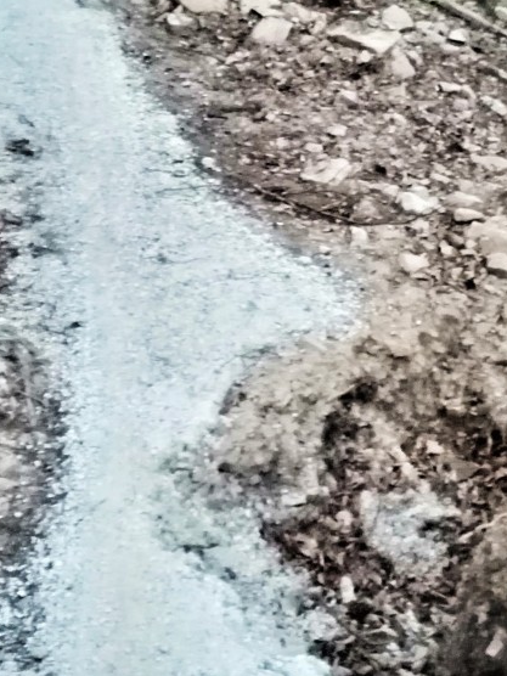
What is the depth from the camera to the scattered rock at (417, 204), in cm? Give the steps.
Edge pixels: (396, 197), (436, 210)
Physical span parallel to the image plane ≈ 27.0 cm
Apparent span = √((436 - 396)² + (210 - 197)²) = 42 px
Focal length ≈ 970 px
Depth = focal length · physical span / apparent span = 970 · 27.0 / 42 = 623.6 cm
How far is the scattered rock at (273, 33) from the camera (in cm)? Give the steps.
Edge pixels: (250, 31), (291, 31)
Physical span parallel to the image plane ≈ 32.4 cm
Apparent span = 291 - 250 = 41 px
Depth = focal length · physical span / apparent span = 970 · 32.4 / 41 = 766.5 cm
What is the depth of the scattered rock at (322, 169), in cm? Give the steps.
Edge pixels: (303, 170), (351, 172)
Physical span parallel to the image plane ≈ 32.1 cm
Apparent span = √((351 - 303)² + (172 - 170)²) = 48 px
Depth = focal length · physical span / apparent span = 970 · 32.1 / 48 = 648.7 cm
